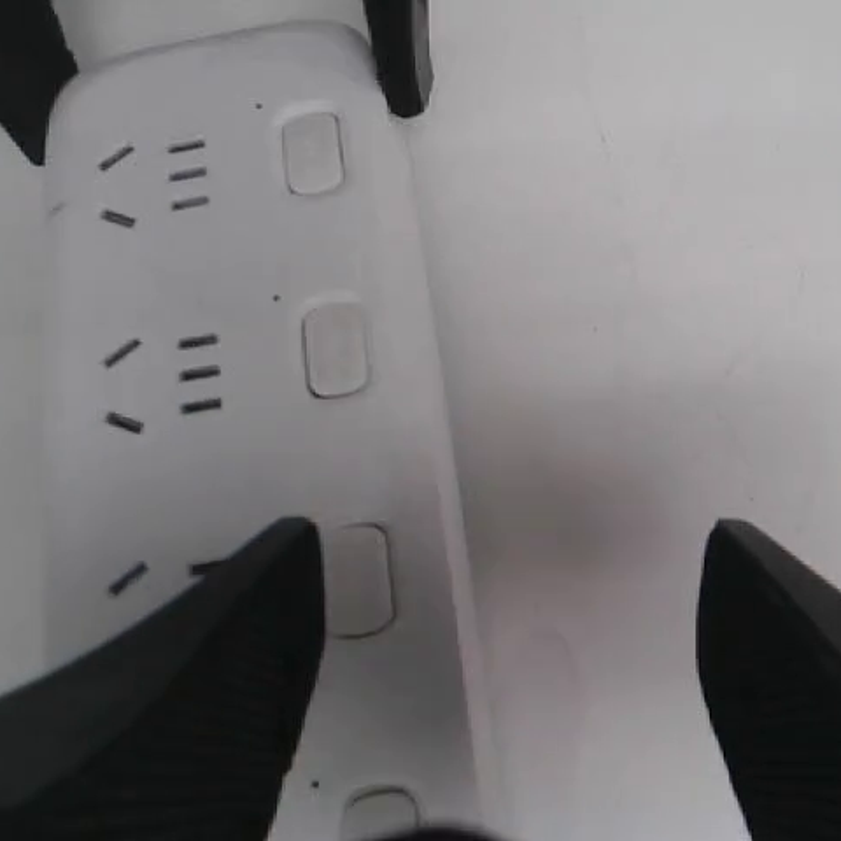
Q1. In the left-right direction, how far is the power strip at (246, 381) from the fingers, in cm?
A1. For the power strip at (246, 381): 4.7 centimeters to the left.

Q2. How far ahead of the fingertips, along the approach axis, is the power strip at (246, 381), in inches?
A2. About 1.9 inches.

